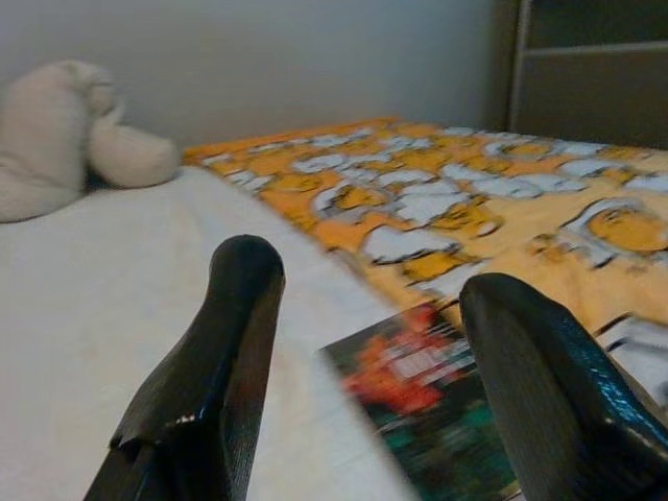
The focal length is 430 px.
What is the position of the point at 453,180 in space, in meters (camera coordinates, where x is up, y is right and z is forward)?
(0.146, 0.237, 0.871)

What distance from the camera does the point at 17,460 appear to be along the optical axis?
0.345m

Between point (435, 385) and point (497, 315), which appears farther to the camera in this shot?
point (435, 385)

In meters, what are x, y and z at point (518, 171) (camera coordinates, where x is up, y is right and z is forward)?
(0.166, 0.376, 0.885)

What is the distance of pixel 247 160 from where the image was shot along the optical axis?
112.1cm

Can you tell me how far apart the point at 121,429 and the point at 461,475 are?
30.7 cm

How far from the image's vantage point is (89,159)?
3.189 ft

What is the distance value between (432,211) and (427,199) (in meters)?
0.060

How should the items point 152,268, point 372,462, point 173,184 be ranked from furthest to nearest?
point 173,184 → point 152,268 → point 372,462

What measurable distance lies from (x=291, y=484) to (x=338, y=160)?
2.787 feet

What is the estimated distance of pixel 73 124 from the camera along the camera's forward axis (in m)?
0.921

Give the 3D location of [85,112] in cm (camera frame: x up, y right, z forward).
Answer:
(30.8, -55.9, 93.7)

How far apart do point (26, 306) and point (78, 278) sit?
0.249 ft

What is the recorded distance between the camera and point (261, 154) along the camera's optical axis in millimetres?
1152

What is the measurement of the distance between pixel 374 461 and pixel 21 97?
101.6cm

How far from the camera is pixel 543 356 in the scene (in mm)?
70

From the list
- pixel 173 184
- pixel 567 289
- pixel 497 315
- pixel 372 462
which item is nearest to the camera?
pixel 497 315

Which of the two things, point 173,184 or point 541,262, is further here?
point 173,184

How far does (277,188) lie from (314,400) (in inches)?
23.15

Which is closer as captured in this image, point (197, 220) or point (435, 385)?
point (435, 385)

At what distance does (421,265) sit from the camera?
0.561 meters

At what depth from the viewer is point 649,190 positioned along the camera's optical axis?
0.739 metres

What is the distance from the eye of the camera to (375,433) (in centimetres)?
34.6
